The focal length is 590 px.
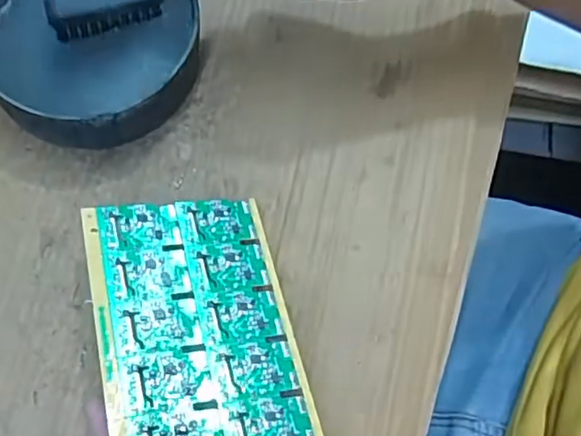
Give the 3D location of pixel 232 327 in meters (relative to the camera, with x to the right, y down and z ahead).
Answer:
(-0.029, 0.056, 0.289)

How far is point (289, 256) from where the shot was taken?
334 mm

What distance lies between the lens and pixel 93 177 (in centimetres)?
35.0

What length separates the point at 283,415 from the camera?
26.4cm

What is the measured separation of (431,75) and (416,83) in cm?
1.0

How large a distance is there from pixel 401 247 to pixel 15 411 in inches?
9.05

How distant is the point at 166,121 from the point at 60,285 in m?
0.121

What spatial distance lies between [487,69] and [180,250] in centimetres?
21.7

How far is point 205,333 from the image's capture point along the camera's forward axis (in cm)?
28.2

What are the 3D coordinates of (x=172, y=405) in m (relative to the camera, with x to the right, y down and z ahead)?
(-0.054, 0.086, 0.253)

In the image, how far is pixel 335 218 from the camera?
34.5cm

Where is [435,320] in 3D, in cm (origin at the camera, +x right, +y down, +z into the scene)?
(7.8, 5.8, 32.6)

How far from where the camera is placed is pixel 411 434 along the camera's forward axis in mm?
298

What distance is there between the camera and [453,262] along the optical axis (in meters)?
0.338

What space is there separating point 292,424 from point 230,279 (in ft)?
0.273

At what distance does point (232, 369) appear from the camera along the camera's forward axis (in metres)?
0.273

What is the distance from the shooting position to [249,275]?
31.0 centimetres
